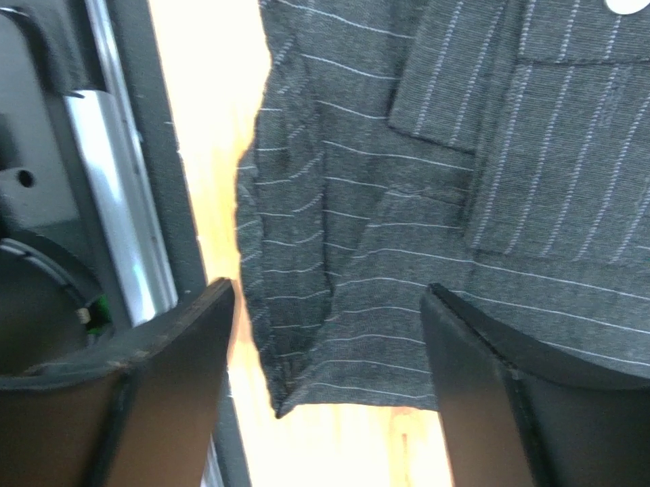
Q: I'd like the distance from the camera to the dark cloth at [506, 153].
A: 129 millimeters.
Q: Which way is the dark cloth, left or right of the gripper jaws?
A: Right.
